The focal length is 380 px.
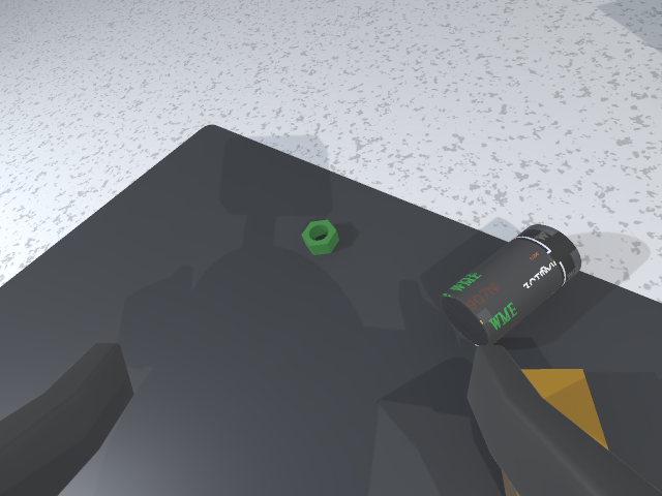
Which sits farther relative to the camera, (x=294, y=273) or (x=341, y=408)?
(x=294, y=273)

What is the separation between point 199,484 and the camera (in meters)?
0.15

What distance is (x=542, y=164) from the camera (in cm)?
20.6

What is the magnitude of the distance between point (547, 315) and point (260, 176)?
178 mm

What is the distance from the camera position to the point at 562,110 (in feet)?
0.75

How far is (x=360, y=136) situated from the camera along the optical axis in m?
0.25

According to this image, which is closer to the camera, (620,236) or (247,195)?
(620,236)

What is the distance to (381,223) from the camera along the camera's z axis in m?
0.20

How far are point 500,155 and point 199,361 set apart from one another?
0.19 m

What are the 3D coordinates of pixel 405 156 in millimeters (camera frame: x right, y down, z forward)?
(45, -55, 232)

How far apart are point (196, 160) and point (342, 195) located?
119mm

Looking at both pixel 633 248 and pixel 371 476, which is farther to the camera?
pixel 633 248

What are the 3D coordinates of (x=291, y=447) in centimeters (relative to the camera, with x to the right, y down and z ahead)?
(-1.5, 7.7, 14.7)

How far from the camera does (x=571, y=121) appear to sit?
0.22m

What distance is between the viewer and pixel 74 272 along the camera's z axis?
0.23 metres

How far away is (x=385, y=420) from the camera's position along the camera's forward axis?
0.481ft

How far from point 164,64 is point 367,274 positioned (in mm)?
332
